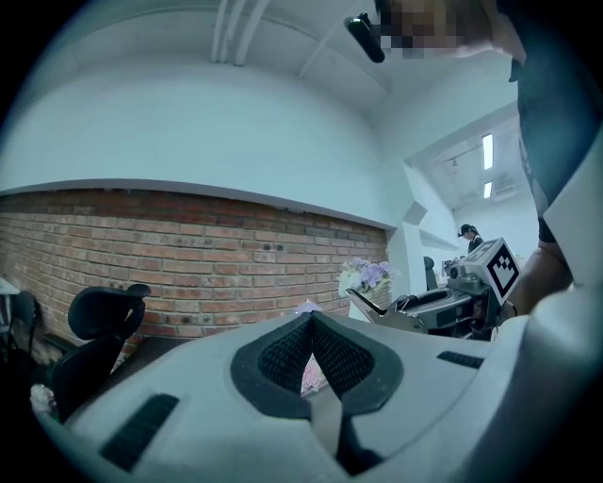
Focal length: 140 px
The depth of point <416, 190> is 117 cm.
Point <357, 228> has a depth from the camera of 111 cm.
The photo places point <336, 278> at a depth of 91 cm.
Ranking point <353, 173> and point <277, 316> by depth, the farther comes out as point <353, 173>.
